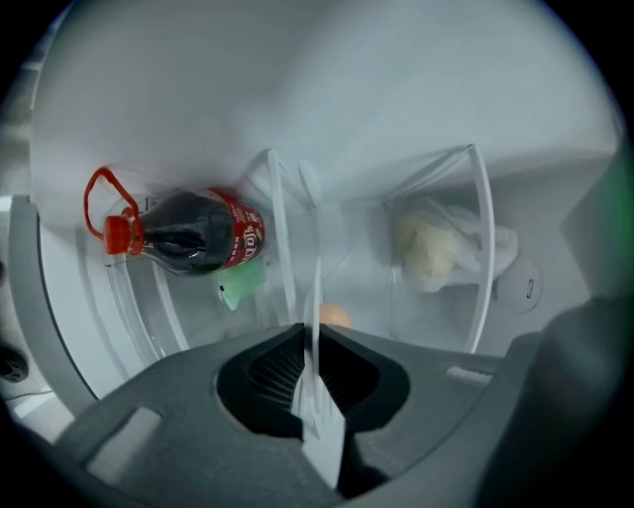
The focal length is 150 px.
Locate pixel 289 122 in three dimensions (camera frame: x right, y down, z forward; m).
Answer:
(-0.018, -0.090, 0.083)

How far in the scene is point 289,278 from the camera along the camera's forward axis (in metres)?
0.124

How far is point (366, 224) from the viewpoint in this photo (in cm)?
38.5

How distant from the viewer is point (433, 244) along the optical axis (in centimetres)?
22.0

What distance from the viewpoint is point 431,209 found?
0.874 feet

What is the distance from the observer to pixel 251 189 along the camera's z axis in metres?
0.190

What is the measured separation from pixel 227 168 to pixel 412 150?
7.54 inches

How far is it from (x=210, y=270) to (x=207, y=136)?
136mm

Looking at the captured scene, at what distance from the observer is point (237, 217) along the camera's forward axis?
16.3 centimetres

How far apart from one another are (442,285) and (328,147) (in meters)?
0.298

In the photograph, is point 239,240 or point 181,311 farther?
point 181,311

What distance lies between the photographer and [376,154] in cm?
13.6

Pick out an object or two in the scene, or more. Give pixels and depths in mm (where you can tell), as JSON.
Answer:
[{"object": "egg", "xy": [334, 317]}, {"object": "dark cola bottle", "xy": [189, 239], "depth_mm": 120}, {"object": "plate", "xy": [315, 299]}, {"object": "pale bag", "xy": [436, 243], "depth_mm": 217}]

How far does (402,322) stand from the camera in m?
0.404

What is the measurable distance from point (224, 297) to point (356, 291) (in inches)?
12.81

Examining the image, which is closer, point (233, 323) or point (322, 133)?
point (322, 133)

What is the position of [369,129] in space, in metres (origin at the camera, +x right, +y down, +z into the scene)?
(0.041, -0.098, 0.095)
